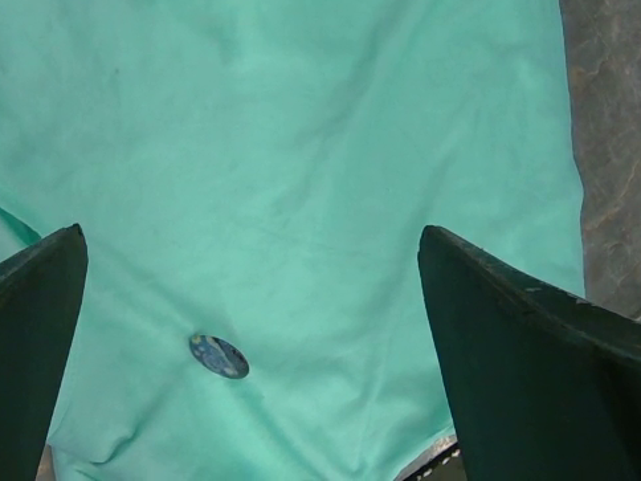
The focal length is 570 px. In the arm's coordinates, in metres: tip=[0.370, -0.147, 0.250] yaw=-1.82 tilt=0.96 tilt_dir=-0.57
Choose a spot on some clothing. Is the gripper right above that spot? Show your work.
Clothing: at (248, 104)
Going straight down, the gripper lands at: (106, 198)
Gap right in the picture ≈ 0.099 m
Gap up in the picture ≈ 0.063 m
Picture right, in the arm's axes = (cos(yaw), sin(yaw)) = (cos(-1.82), sin(-1.82)) = (-0.247, -0.969)
Picture up, in the arm's axes = (-sin(yaw), cos(yaw)) = (0.969, -0.247)
Move = gap right × picture right + gap up × picture up = 0.099 × (-0.247, -0.969) + 0.063 × (0.969, -0.247) = (0.037, -0.111) m
Goal = tip + move = (0.370, -0.147) + (0.037, -0.111) = (0.407, -0.258) m
Distance to move = √(0.037² + (-0.111)²) = 0.117 m
Lined up (within 0.02 m)? 0.117 ≥ 0.02, so no
